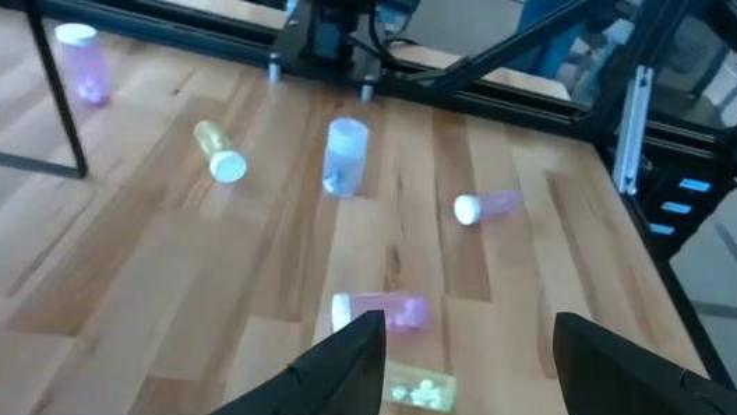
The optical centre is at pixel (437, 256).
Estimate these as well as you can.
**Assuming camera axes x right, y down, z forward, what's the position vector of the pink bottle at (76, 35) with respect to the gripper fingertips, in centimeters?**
-30.6, -19.9, 25.8

